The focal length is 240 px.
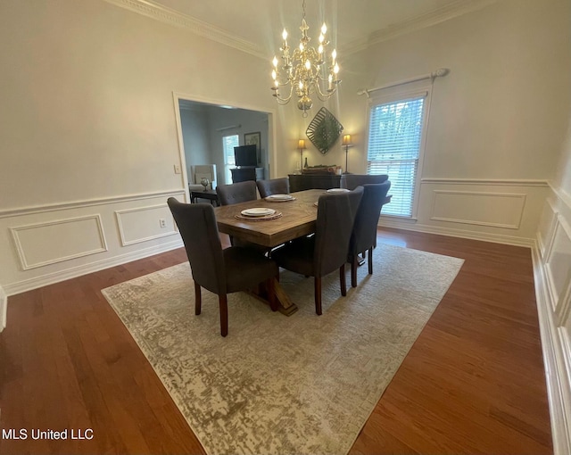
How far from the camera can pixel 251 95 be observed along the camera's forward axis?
388 centimetres

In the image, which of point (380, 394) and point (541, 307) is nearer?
point (380, 394)

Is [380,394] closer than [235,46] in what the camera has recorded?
Yes

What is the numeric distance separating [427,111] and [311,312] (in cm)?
341

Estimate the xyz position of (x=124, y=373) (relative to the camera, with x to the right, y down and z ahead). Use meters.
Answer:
(-0.94, 0.86, 1.39)

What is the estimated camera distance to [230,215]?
193 centimetres

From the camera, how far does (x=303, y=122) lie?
4867 millimetres

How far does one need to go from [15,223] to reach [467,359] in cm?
383

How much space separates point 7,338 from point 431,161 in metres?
4.93

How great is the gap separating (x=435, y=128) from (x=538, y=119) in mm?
1045

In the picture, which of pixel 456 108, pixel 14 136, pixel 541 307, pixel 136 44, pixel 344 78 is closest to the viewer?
pixel 541 307

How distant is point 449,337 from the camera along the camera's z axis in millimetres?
1593

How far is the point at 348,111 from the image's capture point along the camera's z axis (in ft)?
13.9

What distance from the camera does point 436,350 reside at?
1.49 meters

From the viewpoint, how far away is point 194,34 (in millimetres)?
3123

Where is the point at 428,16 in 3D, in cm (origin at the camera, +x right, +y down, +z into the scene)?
(193, -284, 318)

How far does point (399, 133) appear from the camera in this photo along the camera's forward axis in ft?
12.5

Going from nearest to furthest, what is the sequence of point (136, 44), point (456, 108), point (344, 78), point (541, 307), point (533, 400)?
1. point (533, 400)
2. point (541, 307)
3. point (136, 44)
4. point (456, 108)
5. point (344, 78)

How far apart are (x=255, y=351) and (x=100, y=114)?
289 cm

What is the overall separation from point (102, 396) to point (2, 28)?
9.89 ft

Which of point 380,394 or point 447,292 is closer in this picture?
point 380,394

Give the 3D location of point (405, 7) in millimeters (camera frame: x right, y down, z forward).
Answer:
(1507, -2763, 2971)

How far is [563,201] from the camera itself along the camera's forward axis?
1.86 m
